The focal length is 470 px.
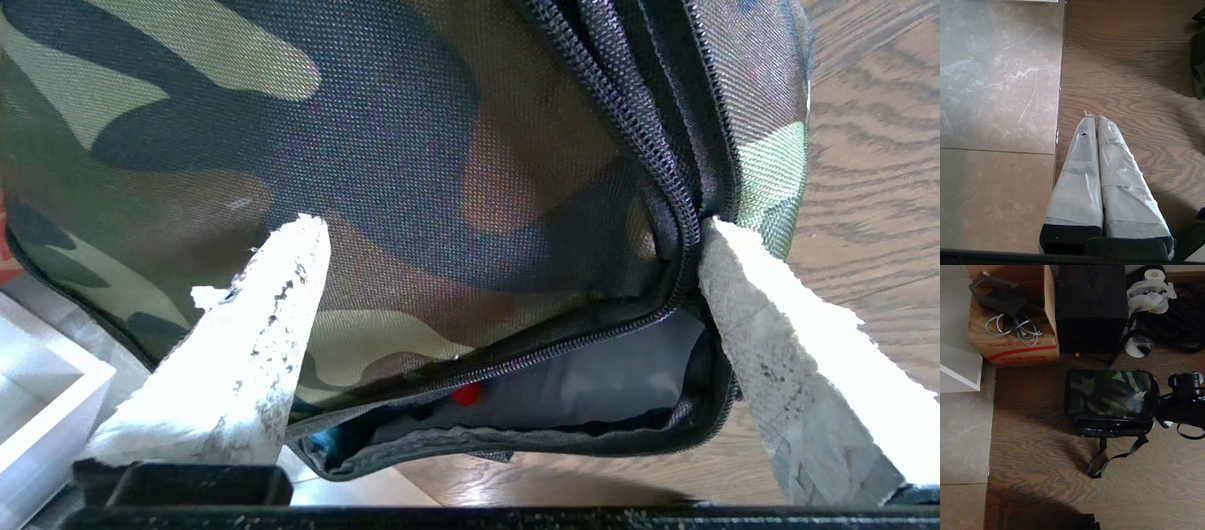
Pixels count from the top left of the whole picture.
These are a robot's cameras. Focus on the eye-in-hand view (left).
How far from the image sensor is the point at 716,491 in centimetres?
42.3

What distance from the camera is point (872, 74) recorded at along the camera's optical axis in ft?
0.653

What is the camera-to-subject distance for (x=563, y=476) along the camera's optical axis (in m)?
0.512

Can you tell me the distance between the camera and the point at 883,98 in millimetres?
202

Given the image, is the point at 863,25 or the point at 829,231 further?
the point at 829,231

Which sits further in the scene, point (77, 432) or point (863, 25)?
point (77, 432)

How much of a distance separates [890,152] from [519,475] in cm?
46.0

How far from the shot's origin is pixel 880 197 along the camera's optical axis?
0.742ft

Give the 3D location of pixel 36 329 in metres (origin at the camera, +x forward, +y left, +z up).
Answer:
(0.528, 0.484, -0.068)

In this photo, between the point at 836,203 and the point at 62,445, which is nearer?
the point at 836,203

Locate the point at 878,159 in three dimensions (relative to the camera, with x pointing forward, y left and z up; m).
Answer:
(0.217, -0.189, 0.050)

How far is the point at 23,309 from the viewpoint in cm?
53.0

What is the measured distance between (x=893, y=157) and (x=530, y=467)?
43.2 cm

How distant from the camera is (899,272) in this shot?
0.800 feet

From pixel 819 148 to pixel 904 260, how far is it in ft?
0.255

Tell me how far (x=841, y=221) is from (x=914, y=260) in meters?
0.042

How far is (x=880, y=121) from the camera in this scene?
0.682ft
